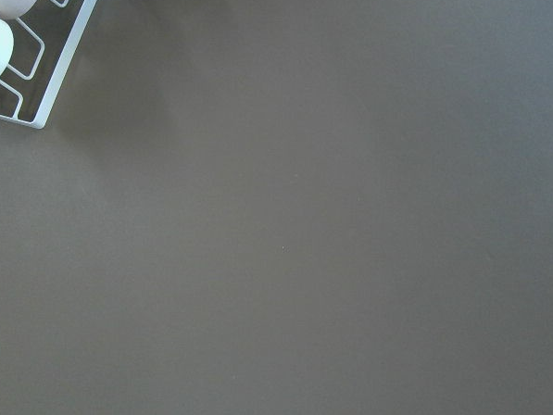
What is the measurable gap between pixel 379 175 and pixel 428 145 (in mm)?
48

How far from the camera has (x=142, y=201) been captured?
393 millimetres

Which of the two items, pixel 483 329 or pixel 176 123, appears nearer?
pixel 483 329

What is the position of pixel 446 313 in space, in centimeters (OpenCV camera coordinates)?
(13.1, 8.2, 33.0)

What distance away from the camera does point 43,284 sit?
15.45 inches

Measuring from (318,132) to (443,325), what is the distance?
0.19 m

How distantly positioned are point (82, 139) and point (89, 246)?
10.5cm

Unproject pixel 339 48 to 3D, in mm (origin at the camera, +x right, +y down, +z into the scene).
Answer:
(57, -144, 392)

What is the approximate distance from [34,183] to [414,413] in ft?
1.28

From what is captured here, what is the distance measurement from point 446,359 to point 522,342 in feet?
0.19

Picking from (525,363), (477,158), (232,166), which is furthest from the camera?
(232,166)

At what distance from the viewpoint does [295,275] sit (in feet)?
1.17

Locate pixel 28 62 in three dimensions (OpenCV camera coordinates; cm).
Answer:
(-23.9, -14.0, 41.8)

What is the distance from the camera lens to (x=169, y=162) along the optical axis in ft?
1.30

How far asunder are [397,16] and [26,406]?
474 mm

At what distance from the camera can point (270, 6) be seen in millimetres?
413

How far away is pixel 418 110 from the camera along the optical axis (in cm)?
36.7

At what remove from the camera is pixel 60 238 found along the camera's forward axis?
0.40m

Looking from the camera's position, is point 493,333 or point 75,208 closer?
point 493,333

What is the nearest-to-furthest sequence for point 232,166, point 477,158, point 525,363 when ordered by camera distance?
point 525,363 < point 477,158 < point 232,166

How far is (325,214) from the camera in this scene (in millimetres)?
362

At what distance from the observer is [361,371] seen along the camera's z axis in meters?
0.33
